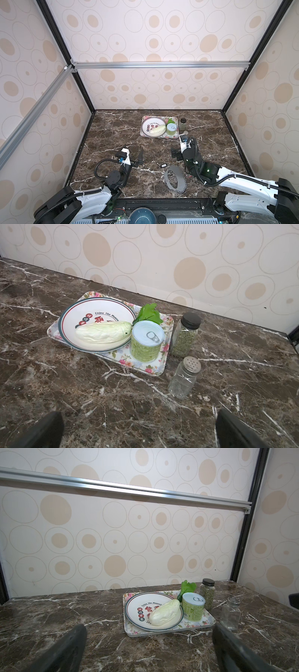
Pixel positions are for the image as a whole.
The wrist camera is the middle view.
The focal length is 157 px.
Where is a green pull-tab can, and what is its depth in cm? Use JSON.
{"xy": [147, 342], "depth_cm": 33.7}
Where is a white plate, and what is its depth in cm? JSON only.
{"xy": [90, 310], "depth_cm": 45.8}
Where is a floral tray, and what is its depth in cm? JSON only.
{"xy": [158, 371], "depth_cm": 35.8}
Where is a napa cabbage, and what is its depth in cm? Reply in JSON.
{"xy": [102, 334], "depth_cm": 35.7}
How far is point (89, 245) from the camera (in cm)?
55.4
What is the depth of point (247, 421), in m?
0.317
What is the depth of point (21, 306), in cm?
44.8
